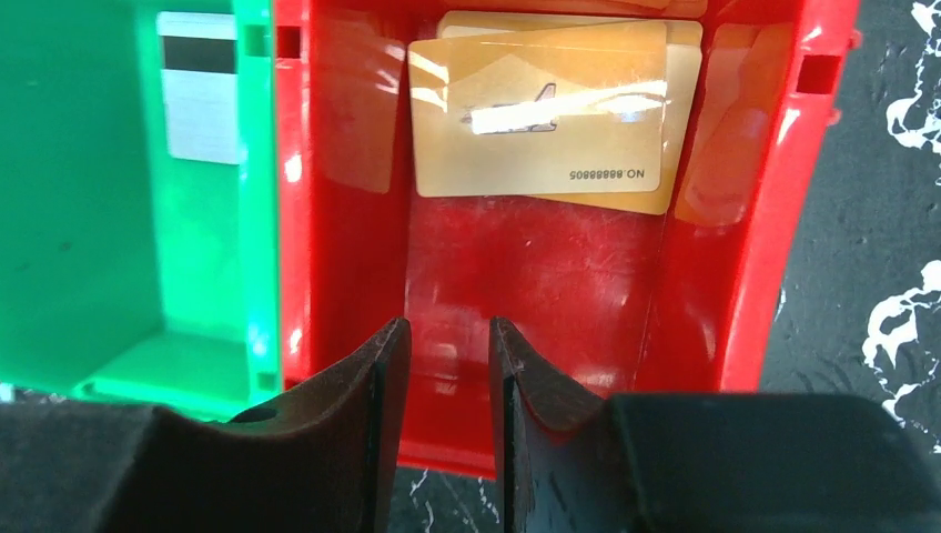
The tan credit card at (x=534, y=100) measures 5.3 centimeters across.
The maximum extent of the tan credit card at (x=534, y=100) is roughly 8.4 centimeters.
